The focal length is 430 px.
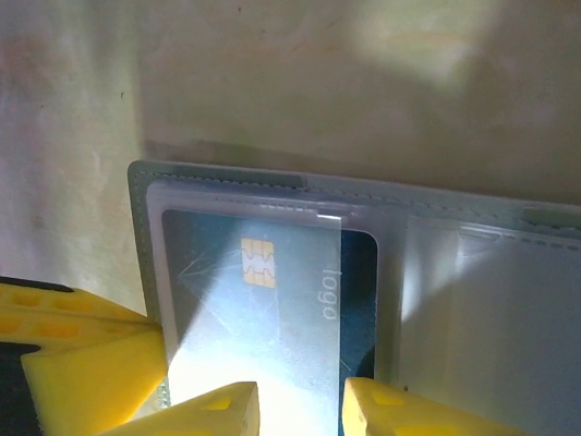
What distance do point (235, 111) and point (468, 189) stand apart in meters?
0.06

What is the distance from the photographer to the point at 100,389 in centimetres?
10.3

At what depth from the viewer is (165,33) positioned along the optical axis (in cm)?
11.1

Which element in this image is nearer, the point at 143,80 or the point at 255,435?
the point at 255,435

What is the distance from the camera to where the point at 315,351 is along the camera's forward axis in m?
0.09

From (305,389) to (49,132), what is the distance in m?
0.13

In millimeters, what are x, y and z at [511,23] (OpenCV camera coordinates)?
(34, -30, 66)

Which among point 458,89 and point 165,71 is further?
point 165,71

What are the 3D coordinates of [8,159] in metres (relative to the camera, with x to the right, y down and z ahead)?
(-0.123, -0.025, 0.186)

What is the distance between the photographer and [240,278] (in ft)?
0.32

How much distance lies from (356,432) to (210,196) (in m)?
0.06

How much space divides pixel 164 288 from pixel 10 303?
0.142 ft

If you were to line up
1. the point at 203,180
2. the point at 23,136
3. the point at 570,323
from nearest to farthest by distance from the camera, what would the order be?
the point at 570,323 → the point at 203,180 → the point at 23,136

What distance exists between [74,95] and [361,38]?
10.6 centimetres

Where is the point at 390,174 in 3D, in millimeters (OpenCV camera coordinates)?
(20, -8, 83)

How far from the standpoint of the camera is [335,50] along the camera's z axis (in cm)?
8.4

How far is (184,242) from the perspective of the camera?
10.5cm

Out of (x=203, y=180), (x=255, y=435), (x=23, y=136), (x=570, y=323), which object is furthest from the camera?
(x=23, y=136)

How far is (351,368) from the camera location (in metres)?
0.09

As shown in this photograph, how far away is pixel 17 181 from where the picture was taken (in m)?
0.18

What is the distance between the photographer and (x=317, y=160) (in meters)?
0.09

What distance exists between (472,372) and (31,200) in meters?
0.18

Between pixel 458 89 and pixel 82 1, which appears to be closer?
pixel 458 89
